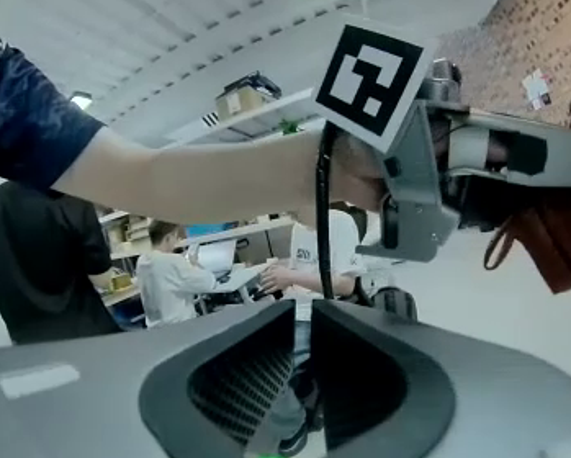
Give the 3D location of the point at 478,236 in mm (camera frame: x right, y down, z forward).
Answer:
(2408, 182, 2641)

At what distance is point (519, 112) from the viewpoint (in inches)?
61.79

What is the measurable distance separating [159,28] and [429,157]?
2631 mm

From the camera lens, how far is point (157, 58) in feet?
6.693

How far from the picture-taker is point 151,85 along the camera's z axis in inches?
92.58

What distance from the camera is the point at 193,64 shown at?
217.2cm

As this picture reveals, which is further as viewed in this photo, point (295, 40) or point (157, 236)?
point (295, 40)

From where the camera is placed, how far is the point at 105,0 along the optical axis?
3.911ft

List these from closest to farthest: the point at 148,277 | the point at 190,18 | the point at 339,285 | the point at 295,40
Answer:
the point at 339,285 → the point at 148,277 → the point at 190,18 → the point at 295,40

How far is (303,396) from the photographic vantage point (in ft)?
4.176

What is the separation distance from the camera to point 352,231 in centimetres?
116.0

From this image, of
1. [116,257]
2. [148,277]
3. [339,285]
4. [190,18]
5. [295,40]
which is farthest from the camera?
[116,257]

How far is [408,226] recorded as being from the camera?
16.2 centimetres

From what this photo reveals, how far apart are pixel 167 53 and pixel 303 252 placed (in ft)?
7.750

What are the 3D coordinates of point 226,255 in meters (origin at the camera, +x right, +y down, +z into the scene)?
(-0.409, 0.192, 1.736)

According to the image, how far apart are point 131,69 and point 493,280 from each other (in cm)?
400.4

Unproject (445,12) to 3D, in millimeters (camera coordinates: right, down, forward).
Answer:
(1452, -1912, 1443)

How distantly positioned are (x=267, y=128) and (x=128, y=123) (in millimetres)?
2173

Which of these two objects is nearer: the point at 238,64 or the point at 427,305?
the point at 427,305

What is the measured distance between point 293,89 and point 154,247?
191.2cm

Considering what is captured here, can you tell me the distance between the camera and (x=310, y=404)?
1198 mm

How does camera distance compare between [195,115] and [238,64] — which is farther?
[195,115]

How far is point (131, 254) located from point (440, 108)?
263.6cm
